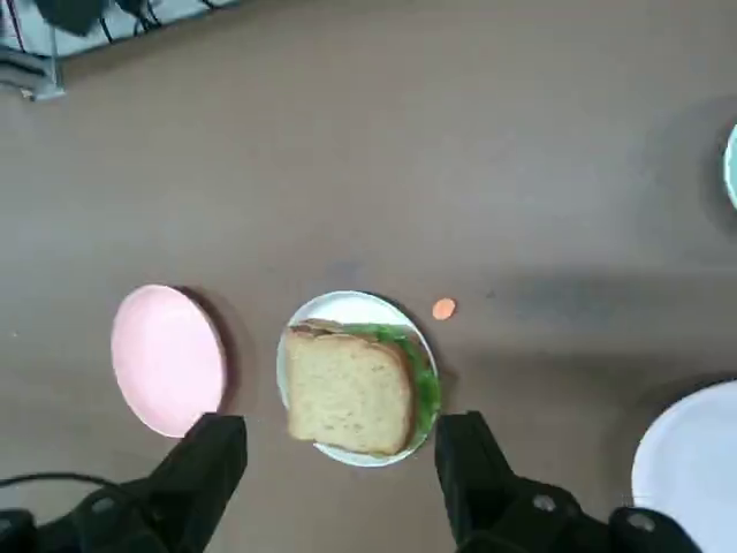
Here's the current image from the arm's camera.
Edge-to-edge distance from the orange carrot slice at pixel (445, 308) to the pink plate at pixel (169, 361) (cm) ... 25.7 centimeters
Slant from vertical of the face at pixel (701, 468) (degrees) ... 88 deg
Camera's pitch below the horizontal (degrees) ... 64 deg
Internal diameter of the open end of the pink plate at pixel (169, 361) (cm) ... 18.2 centimeters
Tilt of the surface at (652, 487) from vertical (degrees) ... 64 deg
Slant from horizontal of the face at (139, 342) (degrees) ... 19 deg
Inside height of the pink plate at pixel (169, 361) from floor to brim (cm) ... 2.1 centimeters
